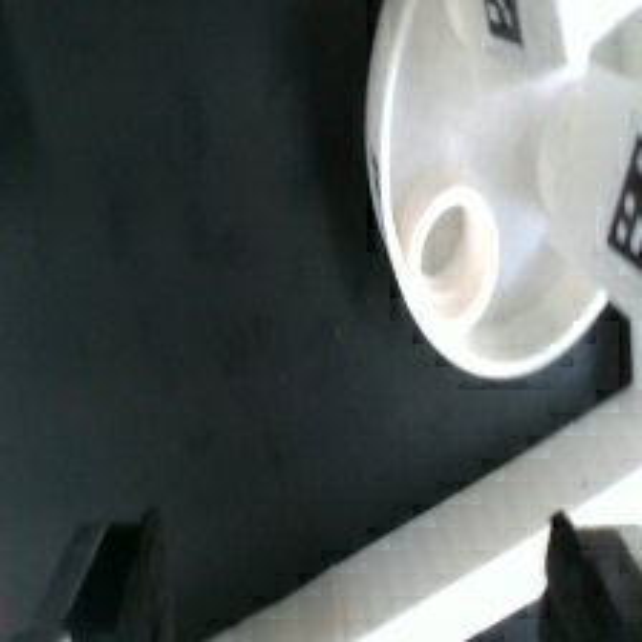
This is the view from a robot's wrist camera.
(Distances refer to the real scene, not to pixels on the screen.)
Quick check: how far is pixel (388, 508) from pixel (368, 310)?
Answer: roughly 2.4 in
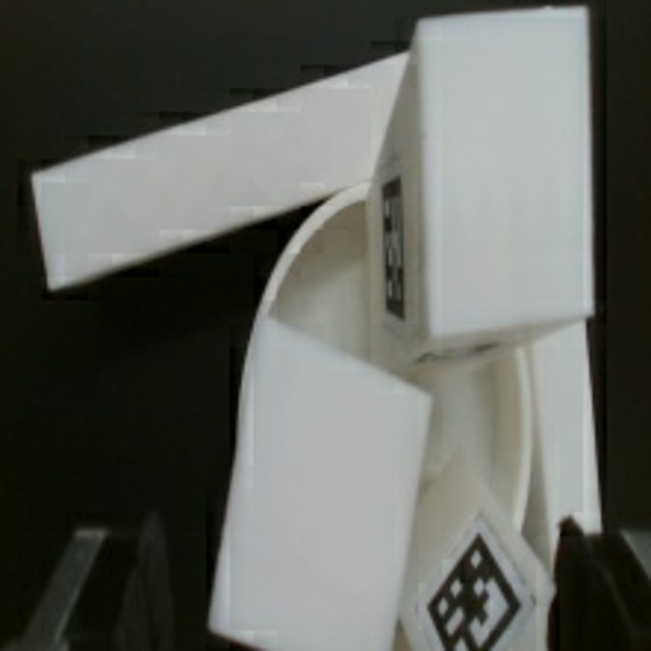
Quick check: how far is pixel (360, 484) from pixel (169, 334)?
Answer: roughly 4.3 in
